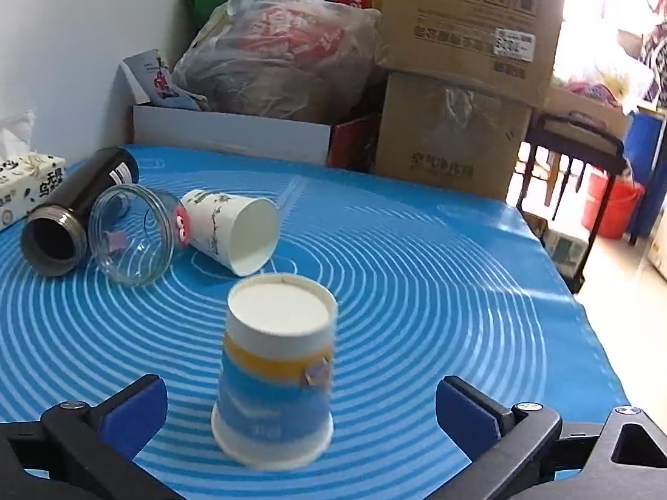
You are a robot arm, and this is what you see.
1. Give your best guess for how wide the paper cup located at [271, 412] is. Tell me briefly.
Somewhere near 5.4 cm.
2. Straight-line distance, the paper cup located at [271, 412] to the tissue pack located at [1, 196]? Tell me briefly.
Roughly 39.4 cm in a straight line.
